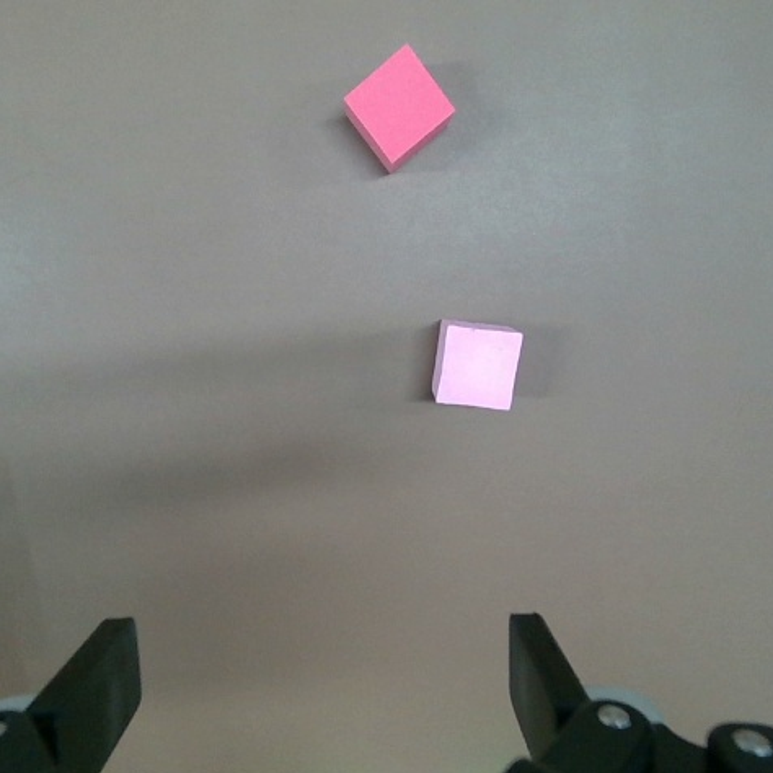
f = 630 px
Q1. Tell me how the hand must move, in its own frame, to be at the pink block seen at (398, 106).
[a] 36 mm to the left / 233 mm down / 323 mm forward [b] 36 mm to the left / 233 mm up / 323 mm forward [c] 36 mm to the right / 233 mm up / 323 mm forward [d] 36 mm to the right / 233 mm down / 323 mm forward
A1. c

